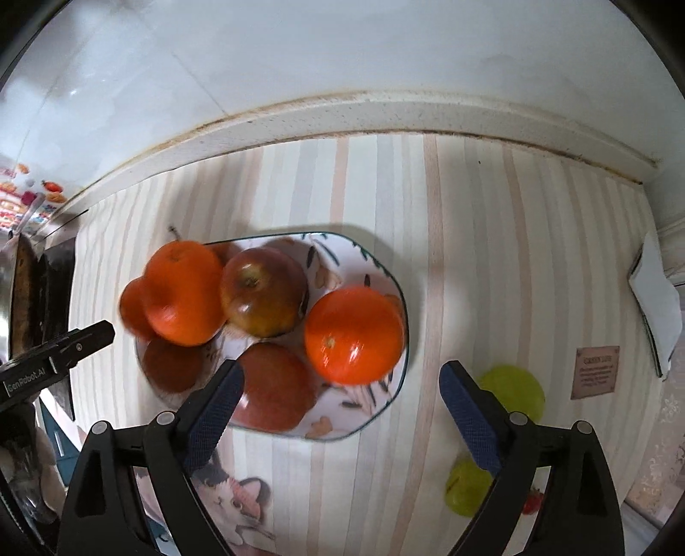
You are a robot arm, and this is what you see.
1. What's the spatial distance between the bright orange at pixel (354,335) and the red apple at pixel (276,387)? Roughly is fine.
Roughly 6 cm.
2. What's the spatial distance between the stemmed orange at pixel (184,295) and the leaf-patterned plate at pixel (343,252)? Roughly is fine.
Roughly 12 cm.
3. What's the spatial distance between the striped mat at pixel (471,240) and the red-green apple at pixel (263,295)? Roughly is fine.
Roughly 17 cm.
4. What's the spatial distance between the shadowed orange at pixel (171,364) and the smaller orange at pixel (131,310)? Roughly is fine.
Roughly 6 cm.
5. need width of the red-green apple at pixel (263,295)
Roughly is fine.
Roughly 6 cm.
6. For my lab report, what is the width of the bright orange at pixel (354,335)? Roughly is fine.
Roughly 6 cm.
